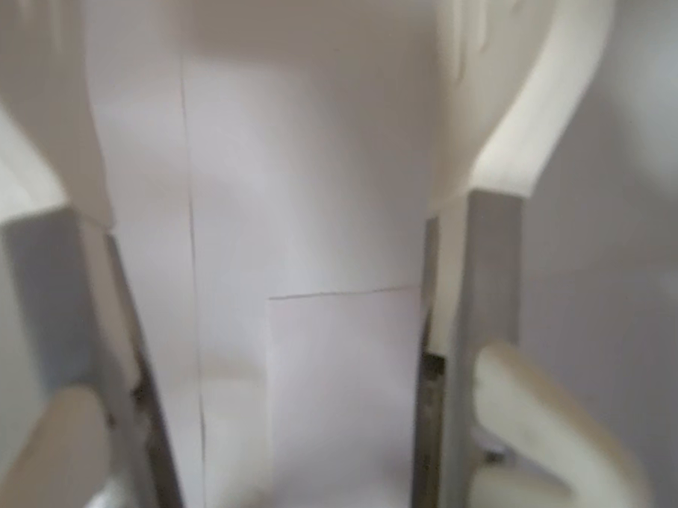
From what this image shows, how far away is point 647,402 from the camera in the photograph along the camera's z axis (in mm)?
114

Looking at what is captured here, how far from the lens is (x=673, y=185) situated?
0.348 feet

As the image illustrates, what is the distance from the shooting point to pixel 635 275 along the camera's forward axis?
0.366 ft

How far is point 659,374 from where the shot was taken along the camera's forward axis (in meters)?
0.11

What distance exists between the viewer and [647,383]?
0.11 meters

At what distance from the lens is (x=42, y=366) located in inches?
2.21

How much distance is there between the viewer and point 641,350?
113mm
